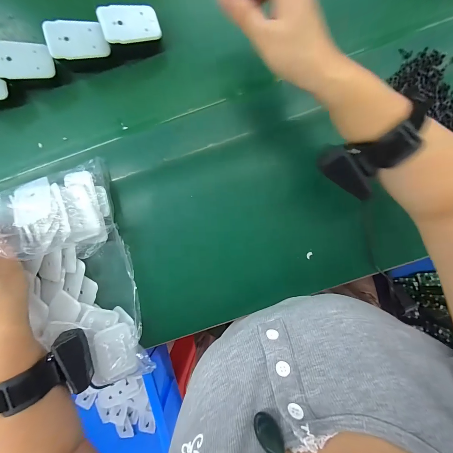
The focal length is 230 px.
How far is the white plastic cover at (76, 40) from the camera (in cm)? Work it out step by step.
Edge pixels: (46, 43), (108, 43)
Actual span ≈ 7.6 cm
Span in pixels = 108 - 46 = 62 px
Depth = focal length · actual span / span in pixels = 230 · 7.6 / 62 = 28.2 cm
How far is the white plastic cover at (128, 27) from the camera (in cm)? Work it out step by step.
Edge pixels: (100, 26), (158, 20)
Actual span ≈ 7.0 cm
Span in pixels = √((158 - 100)² + (26 - 20)²) = 58 px
Depth = focal length · actual span / span in pixels = 230 · 7.0 / 58 = 27.8 cm
